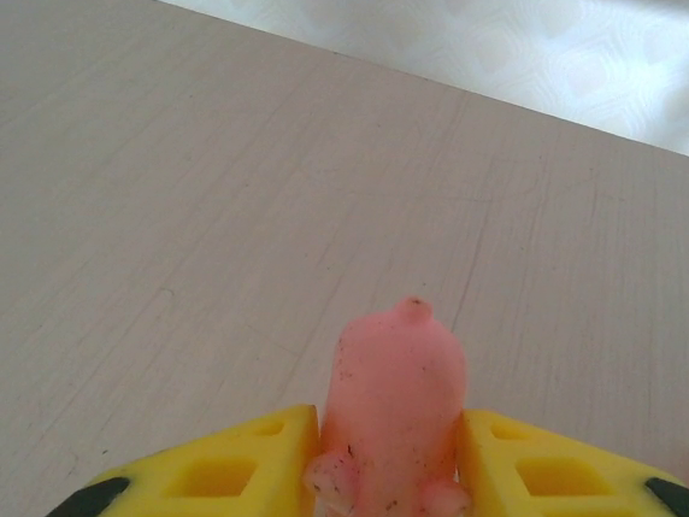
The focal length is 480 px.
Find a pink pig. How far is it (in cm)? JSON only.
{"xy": [381, 476], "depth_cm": 7.8}
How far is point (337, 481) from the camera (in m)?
0.076
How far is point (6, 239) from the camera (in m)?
0.136
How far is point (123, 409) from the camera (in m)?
0.110
